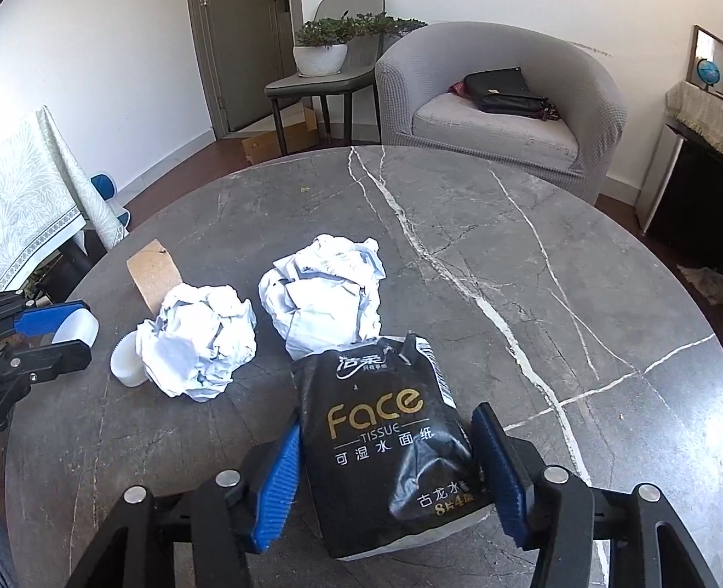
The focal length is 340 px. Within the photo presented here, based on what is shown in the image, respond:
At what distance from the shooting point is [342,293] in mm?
131

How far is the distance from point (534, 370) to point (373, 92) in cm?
165.7

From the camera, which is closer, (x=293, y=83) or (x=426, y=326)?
(x=426, y=326)

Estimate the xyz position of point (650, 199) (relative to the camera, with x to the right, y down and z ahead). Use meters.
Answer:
(1.145, -0.422, 0.944)

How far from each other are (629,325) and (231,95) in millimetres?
2582

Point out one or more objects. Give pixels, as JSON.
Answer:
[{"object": "lid", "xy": [77, 327]}]

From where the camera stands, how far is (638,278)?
16.3cm

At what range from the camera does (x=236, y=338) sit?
0.127 meters

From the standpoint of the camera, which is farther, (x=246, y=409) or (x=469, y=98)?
(x=469, y=98)

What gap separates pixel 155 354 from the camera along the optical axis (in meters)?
0.122

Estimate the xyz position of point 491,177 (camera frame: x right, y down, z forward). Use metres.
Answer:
(0.104, -0.098, 0.251)

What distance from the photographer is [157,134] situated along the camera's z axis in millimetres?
1658

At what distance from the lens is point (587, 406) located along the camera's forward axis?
0.114 meters

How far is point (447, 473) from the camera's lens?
83mm

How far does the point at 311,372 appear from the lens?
0.114 meters

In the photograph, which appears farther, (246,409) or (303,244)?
(303,244)

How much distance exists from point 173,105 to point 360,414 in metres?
2.355

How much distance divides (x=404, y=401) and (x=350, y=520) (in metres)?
0.040
